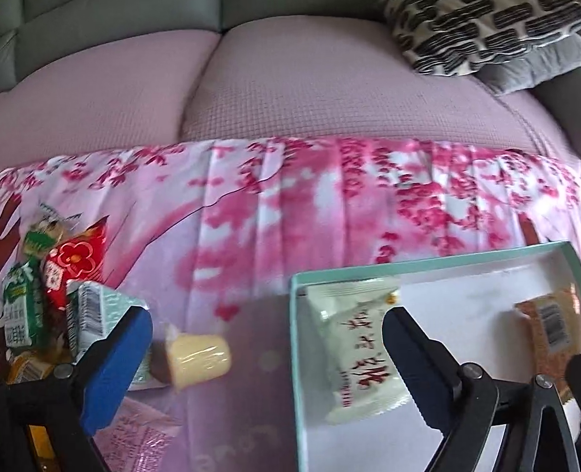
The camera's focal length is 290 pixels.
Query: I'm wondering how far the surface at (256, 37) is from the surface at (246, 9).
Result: 22.5 cm.
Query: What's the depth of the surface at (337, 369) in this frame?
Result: 15.3 cm.
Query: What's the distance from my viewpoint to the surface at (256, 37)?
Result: 50.7 cm.
